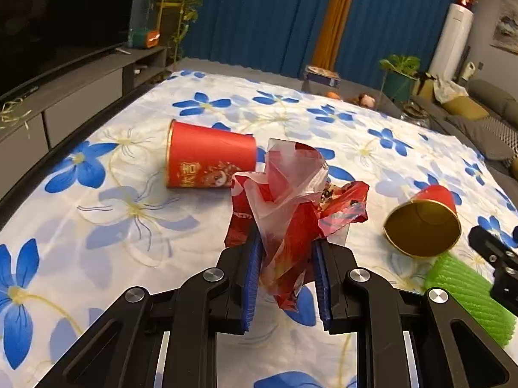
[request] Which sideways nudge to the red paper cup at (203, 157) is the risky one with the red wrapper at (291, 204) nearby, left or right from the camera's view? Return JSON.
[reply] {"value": "right"}
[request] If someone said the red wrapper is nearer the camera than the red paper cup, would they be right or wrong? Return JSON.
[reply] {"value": "right"}
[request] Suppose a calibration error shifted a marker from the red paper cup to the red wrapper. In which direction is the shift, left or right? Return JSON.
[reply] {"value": "right"}
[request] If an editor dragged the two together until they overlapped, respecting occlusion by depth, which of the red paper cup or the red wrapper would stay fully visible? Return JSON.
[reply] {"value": "the red wrapper"}
